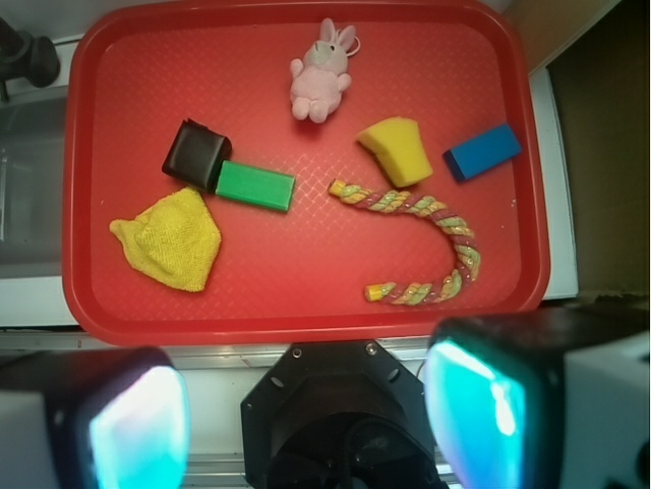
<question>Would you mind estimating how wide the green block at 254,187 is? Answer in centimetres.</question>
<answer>Approximately 3.0 cm.</answer>
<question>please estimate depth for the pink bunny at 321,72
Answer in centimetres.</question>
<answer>Approximately 26.1 cm.</answer>
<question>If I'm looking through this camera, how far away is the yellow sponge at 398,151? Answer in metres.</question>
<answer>Approximately 0.259 m.</answer>
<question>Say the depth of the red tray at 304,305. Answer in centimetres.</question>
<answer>Approximately 27.7 cm.</answer>
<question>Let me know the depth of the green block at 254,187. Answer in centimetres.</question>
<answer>Approximately 26.9 cm.</answer>
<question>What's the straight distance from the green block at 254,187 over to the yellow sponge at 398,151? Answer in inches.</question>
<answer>Approximately 4.6 in.</answer>
